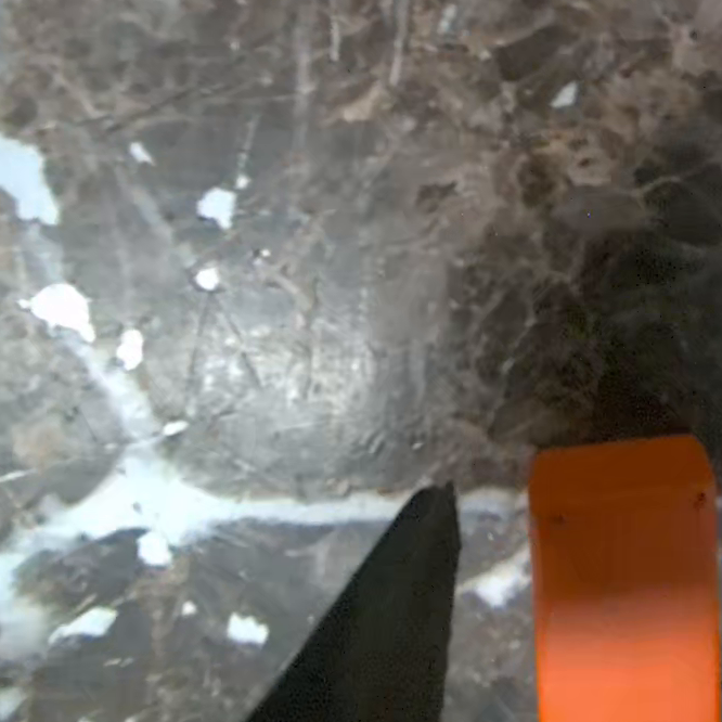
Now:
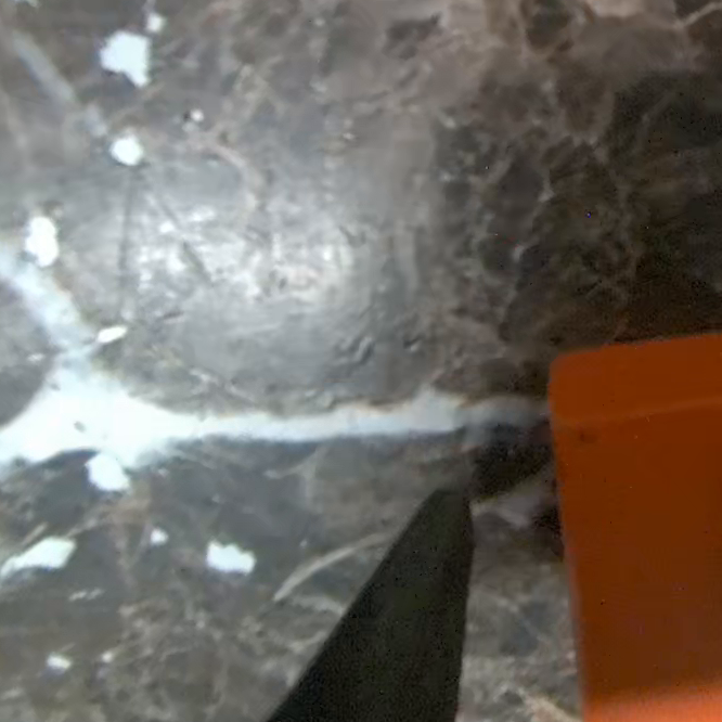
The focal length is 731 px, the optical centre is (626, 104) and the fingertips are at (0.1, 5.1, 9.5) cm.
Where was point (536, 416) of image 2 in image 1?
[513, 507]
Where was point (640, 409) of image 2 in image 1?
[598, 496]
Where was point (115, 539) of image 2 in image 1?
[152, 610]
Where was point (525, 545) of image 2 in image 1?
[498, 624]
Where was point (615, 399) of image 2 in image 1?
[580, 487]
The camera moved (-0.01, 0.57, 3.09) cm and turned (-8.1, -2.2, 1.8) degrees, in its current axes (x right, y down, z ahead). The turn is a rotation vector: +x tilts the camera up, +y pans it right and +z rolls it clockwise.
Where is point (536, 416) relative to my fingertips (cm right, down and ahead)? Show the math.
Match in image 1: (513, 507)
Lens distortion: small, but non-square pixels can throw off triangulation
Estimated depth ≈ 10.2 cm
Right of the camera ≈ -1.3 cm
Down from the camera ≈ 4.1 cm
Offset = (right, down, depth) - fingertips = (-1.3, 4.1, 10.2) - (0.1, 5.1, 9.5) = (-1.4, -1.0, 0.7) cm
Between the fingers? maybe
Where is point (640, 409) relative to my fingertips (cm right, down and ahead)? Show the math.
Match in image 1: (598, 496)
Lens distortion: small, but non-square pixels can throw off triangulation
Estimated depth ≈ 8.7 cm
Right of the camera ≈ 0.2 cm
Down from the camera ≈ 3.4 cm
Offset = (right, down, depth) - fingertips = (0.2, 3.4, 8.7) - (0.1, 5.1, 9.5) = (0.1, -1.7, -0.8) cm
Between the fingers? no
